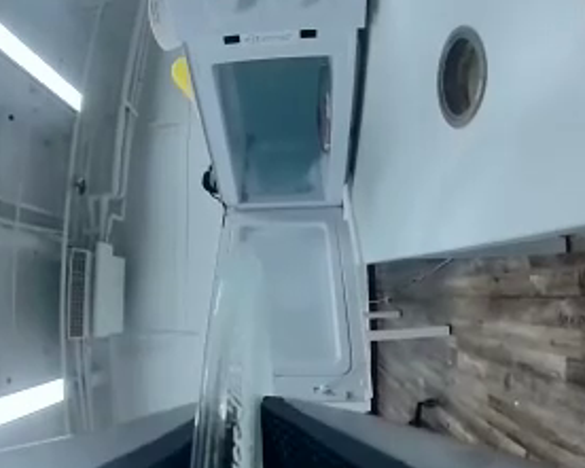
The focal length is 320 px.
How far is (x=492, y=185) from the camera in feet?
0.568

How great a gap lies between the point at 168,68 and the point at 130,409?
4.247 m

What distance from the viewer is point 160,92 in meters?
3.596

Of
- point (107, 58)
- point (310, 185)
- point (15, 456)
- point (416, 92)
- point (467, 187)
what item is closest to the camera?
point (15, 456)

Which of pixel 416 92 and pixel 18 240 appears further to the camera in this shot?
pixel 18 240

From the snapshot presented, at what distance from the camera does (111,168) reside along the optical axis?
3.182 metres

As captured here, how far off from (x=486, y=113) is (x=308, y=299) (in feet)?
1.287

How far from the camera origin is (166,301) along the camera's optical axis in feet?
10.853

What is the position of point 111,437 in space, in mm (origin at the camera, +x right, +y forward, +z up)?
(-48, 68, -55)

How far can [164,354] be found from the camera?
3224mm

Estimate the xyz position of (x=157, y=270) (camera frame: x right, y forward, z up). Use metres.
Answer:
(-1.504, 3.348, -0.400)

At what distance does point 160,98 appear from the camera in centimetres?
358.7

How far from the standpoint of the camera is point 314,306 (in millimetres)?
503

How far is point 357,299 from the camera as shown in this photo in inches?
19.82

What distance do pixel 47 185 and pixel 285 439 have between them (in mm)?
3803

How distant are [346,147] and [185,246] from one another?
3.150 metres

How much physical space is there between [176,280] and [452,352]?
2.780m

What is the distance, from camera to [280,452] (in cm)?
8.9

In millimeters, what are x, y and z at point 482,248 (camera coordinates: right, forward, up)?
(123, 194, -9)

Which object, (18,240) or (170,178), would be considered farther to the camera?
(170,178)

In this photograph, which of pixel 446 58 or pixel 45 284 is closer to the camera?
pixel 446 58

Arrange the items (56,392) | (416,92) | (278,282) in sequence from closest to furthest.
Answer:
(416,92)
(278,282)
(56,392)

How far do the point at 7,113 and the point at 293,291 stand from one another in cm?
341.0
